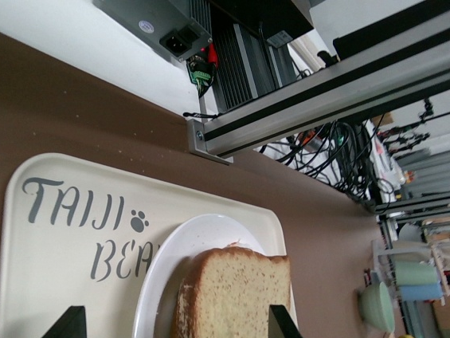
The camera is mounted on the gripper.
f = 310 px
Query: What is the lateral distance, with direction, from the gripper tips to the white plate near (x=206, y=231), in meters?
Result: 0.019m to the right
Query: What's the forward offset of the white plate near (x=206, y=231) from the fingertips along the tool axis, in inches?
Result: about 5.3in
